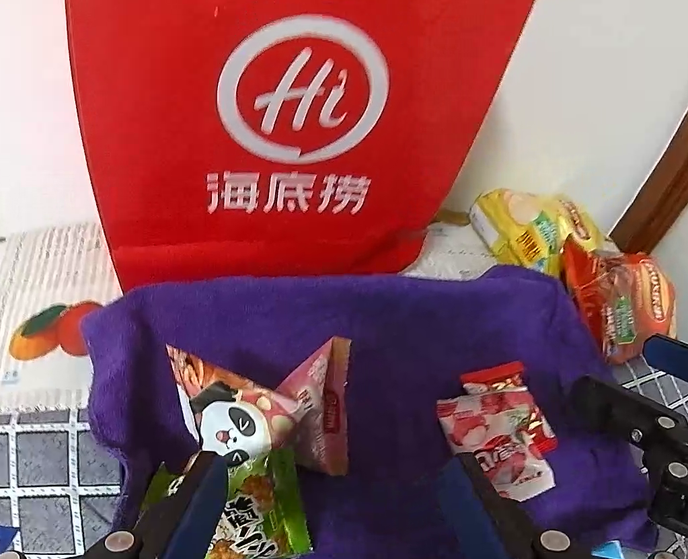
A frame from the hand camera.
what depth is the surface at (222,25) at
(in metres) Answer in JSON.
Answer: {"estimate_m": 0.154}
please estimate depth for the surface at (447,377)
(in metres) Answer in JSON.
Answer: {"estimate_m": 0.274}
What's the depth of the surface at (485,401) in this frame? (in metres) Answer in JSON.
Answer: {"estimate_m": 0.238}
Is the surface at (493,505) nearer than 0.2 m to the camera or not? Answer in JSON.
Answer: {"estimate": true}
Depth-wise, the surface at (417,245) or the surface at (357,473): which comes first? Answer in JSON.
Answer: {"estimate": "surface at (357,473)"}
Please determine how far apart the surface at (493,505) and the surface at (417,245) are. (in metres) Answer in JSON.
Answer: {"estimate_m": 0.248}
What's the distance to the surface at (268,467) from the camera position? (in metres) Answer in JSON.
Answer: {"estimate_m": 0.158}
